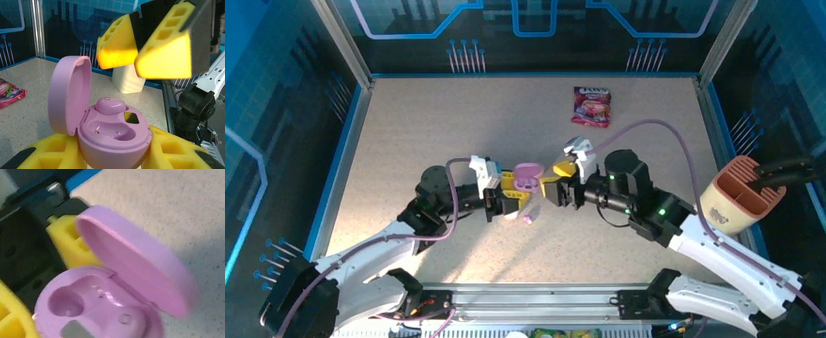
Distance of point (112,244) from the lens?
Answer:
0.133m
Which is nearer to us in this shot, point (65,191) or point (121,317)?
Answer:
point (121,317)
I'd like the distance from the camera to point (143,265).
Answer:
0.123m
